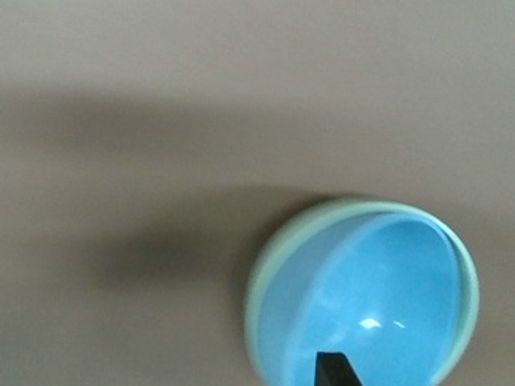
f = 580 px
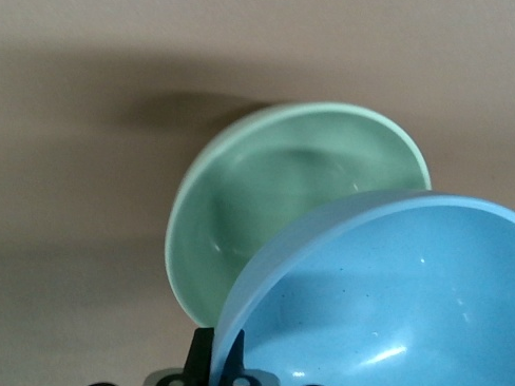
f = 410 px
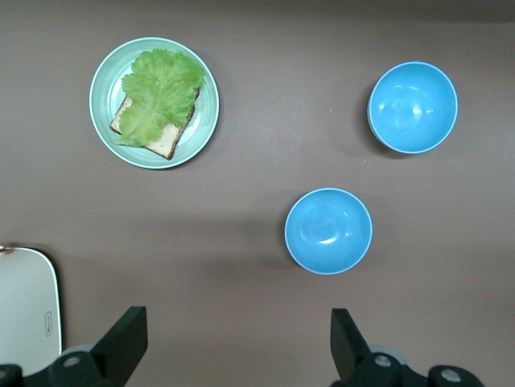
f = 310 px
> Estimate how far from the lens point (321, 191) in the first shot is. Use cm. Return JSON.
{"answer_cm": 36.6}
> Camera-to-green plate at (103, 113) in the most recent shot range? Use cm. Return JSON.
{"answer_cm": 49.3}
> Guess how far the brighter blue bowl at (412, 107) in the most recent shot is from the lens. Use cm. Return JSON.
{"answer_cm": 49.9}
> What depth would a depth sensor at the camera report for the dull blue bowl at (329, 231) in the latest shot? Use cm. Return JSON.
{"answer_cm": 51.8}
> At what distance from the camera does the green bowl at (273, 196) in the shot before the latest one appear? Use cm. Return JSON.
{"answer_cm": 23.2}
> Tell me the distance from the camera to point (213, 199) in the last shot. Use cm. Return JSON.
{"answer_cm": 52.1}
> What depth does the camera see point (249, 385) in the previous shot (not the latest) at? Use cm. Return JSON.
{"answer_cm": 11.6}
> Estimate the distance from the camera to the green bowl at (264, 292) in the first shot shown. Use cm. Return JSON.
{"answer_cm": 31.6}
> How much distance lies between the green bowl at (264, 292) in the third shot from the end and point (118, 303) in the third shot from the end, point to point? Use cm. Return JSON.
{"answer_cm": 9.7}
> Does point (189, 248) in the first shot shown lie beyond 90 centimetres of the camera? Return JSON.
{"answer": false}
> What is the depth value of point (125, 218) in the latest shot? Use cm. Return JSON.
{"answer_cm": 52.2}
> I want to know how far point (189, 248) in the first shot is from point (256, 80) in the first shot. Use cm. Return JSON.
{"answer_cm": 10.9}
